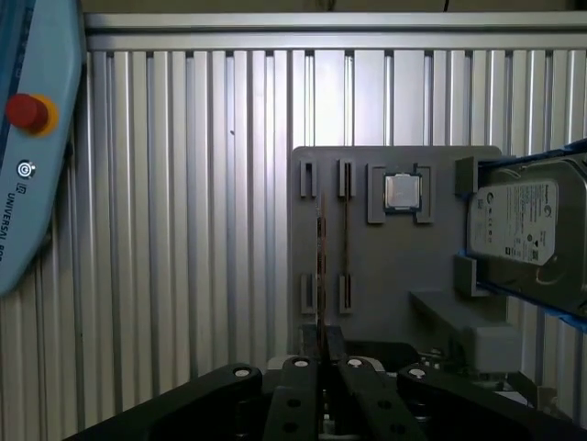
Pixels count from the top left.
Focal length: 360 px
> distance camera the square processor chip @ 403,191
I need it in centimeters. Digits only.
34.2
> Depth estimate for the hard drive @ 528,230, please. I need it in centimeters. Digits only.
26.0
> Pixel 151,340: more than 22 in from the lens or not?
no
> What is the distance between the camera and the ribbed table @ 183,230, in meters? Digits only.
0.363
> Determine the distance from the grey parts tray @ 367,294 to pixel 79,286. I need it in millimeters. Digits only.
294
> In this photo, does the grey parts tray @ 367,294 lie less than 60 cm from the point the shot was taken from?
yes
